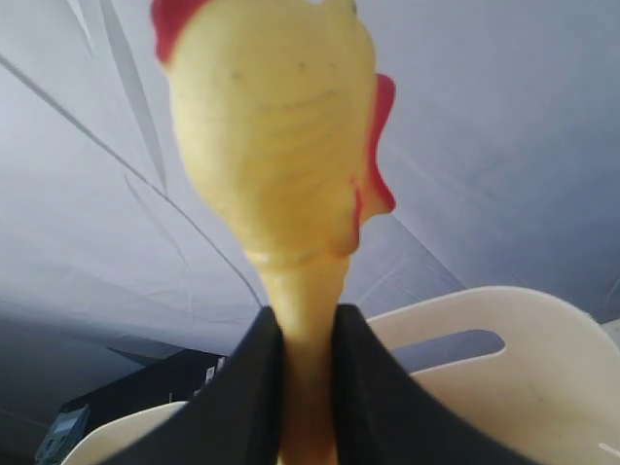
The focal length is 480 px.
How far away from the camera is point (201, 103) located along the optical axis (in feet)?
0.291

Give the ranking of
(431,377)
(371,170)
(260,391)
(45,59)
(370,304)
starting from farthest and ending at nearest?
(370,304), (45,59), (431,377), (371,170), (260,391)

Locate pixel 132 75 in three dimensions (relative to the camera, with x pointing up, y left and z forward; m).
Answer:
(0.110, 0.124, 0.333)

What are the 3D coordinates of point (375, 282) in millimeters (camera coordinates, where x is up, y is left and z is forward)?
(-53, -69, 512)

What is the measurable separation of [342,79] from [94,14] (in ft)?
0.894

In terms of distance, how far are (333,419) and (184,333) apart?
1.815 ft

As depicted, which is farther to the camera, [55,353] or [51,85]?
[55,353]

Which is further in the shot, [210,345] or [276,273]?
[210,345]

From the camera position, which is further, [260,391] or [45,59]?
[45,59]

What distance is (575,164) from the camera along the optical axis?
1.227 ft

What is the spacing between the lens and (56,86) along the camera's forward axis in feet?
1.117

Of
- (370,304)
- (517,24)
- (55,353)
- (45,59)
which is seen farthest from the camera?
(55,353)

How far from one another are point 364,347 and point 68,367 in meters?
1.071

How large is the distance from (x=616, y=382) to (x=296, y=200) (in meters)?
0.146

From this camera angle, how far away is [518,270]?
0.479m

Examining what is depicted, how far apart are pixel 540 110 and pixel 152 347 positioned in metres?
0.809

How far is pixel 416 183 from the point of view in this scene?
400 mm

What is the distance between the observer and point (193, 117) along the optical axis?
9.0cm

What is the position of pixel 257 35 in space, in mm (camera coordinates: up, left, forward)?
(36, 10, 87)

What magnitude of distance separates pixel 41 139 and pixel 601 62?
40.8 cm

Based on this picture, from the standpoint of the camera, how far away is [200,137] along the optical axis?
0.091 m

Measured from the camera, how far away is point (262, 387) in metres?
0.081

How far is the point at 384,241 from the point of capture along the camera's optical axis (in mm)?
460
